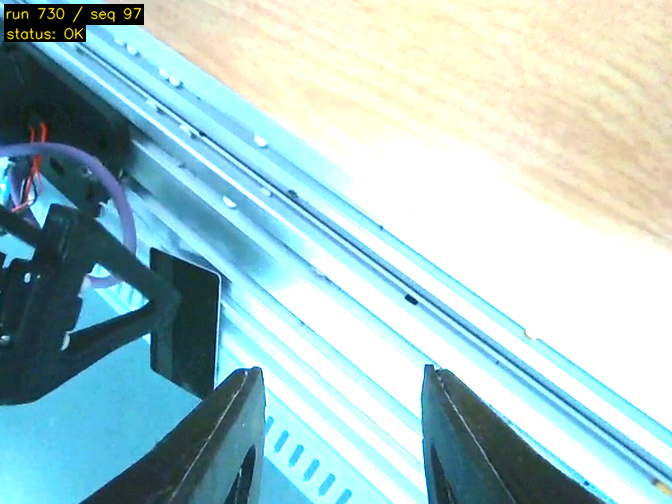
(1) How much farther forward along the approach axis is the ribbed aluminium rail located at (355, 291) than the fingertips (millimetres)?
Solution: Around 110 mm.
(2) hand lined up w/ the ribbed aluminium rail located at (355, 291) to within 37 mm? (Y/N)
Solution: N.
